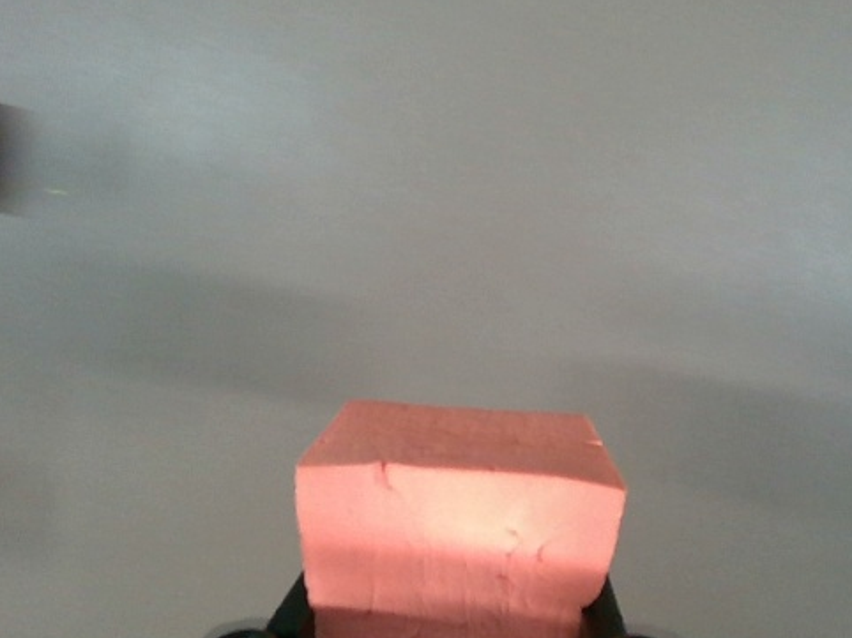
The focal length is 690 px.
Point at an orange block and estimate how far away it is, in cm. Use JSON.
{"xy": [456, 527], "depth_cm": 12.4}
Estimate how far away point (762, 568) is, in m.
0.44
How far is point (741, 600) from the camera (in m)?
0.44
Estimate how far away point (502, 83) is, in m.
0.38
